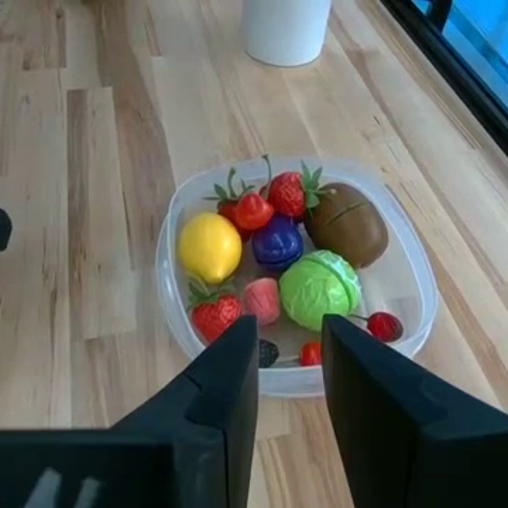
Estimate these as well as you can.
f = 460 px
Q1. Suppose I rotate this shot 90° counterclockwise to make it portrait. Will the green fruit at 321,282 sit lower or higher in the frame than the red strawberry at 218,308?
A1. higher

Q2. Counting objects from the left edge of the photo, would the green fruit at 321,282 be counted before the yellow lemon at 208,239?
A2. no

